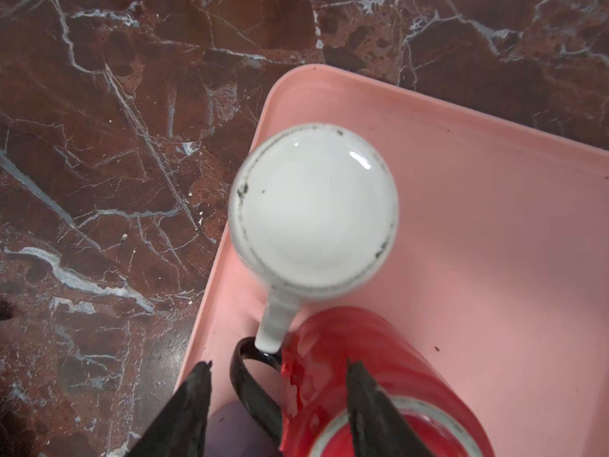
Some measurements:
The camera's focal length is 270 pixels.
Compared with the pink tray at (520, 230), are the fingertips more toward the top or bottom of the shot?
bottom
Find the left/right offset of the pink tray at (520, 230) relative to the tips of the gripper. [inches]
6.6 to the right
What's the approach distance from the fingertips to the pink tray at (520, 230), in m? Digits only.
0.096
